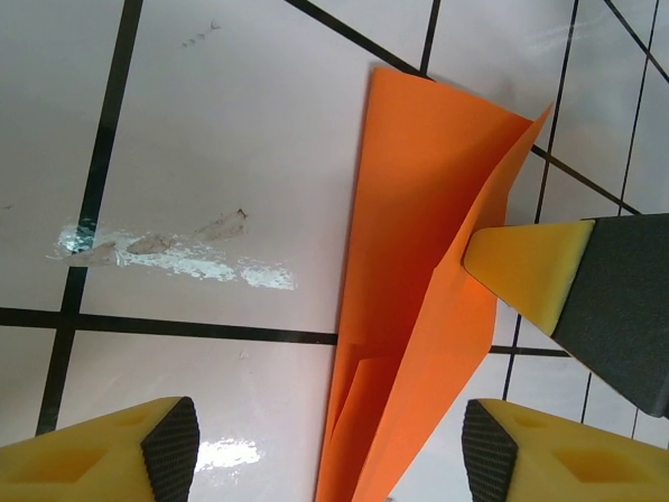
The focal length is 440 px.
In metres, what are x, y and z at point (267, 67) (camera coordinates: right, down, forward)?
(-0.019, -0.053, 0.128)

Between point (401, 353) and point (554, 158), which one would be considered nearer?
point (401, 353)

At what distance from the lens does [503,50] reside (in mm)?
197

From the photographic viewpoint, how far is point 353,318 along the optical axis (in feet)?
0.506

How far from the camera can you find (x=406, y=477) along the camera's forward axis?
0.596 feet

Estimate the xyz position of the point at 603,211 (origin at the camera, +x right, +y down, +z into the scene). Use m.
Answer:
(0.165, -0.024, 0.274)

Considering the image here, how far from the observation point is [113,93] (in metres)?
0.104

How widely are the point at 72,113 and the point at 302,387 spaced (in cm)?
10.2

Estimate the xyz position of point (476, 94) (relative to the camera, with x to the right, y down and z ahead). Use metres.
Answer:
(0.060, -0.066, 0.188)

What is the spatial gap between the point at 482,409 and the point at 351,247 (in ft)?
0.256

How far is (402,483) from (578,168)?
192mm

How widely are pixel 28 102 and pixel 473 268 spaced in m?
0.134

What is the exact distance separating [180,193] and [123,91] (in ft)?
0.090

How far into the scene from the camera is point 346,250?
0.499ft

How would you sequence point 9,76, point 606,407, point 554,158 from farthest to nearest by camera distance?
point 606,407 → point 554,158 → point 9,76

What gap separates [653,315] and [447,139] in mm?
89

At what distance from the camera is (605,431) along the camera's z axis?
74 mm

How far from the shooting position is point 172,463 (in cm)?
8.1

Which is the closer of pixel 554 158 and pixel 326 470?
pixel 326 470

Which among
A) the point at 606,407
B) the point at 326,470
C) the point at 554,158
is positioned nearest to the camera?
the point at 326,470

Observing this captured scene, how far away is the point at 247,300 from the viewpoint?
0.427 ft

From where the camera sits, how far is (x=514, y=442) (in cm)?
7.1
